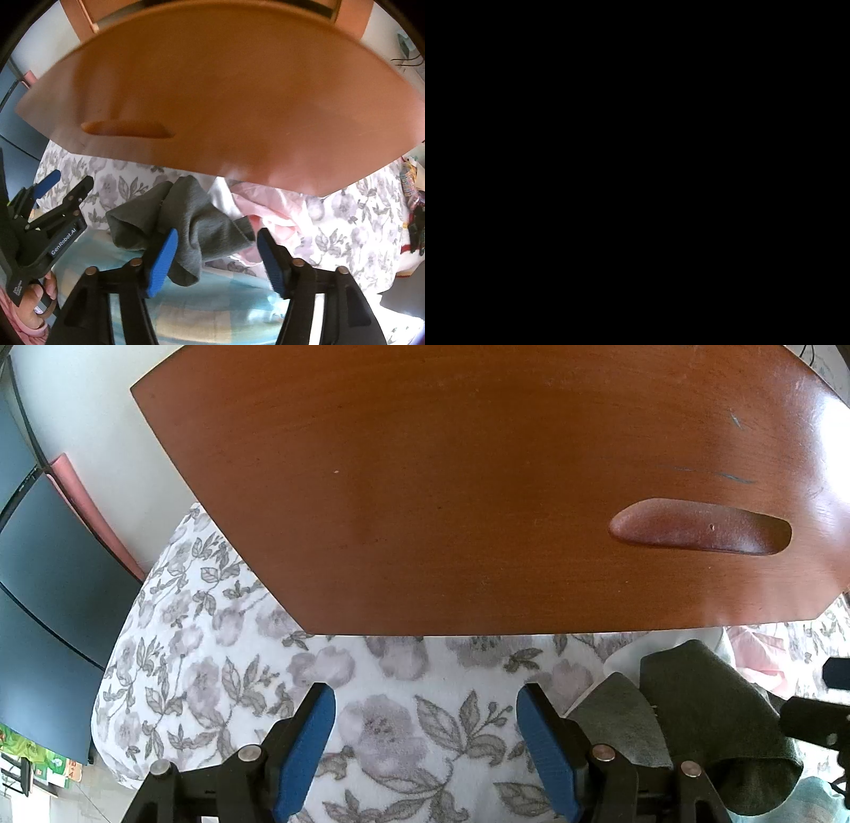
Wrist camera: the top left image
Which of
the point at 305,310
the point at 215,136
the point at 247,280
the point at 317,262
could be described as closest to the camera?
the point at 305,310

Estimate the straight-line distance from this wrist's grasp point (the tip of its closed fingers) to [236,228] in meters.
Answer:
0.045

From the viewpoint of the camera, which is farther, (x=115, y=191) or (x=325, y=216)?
(x=115, y=191)

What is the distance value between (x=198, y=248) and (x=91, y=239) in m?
0.145

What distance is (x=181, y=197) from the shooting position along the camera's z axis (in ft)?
0.537

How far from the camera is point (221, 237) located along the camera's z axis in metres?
0.161

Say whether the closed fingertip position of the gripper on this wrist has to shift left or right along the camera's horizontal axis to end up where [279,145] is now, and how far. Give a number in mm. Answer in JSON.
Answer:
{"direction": "right", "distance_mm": 36}

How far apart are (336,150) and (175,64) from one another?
0.090 meters

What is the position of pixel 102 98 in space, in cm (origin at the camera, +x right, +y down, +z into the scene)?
(-6.6, -5.2, 6.9)

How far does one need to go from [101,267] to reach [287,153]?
7.96 inches

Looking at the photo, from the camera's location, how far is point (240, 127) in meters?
0.080

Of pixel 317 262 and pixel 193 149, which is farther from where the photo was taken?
pixel 317 262

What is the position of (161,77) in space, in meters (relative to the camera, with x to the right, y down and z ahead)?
(-0.022, -0.046, 0.054)

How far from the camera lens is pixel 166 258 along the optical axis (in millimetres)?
87

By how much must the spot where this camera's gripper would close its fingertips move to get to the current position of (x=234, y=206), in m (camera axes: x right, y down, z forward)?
(0.022, -0.012, 0.068)

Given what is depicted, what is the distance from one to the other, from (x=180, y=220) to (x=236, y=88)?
0.388 ft

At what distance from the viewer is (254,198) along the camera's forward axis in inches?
9.05

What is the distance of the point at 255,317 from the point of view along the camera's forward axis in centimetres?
11.4

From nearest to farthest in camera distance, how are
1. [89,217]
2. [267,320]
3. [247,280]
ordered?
[267,320] → [247,280] → [89,217]

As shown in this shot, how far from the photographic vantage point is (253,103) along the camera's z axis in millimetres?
61

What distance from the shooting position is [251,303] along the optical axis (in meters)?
0.128

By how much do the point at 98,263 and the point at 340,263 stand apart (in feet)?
1.287

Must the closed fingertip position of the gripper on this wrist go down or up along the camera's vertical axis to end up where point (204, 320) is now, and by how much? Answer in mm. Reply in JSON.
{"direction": "down", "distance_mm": 82}

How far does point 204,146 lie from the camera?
10.9 centimetres

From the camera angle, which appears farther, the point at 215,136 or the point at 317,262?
the point at 317,262

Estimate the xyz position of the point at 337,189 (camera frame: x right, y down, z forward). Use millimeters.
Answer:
(111, 3, 118)
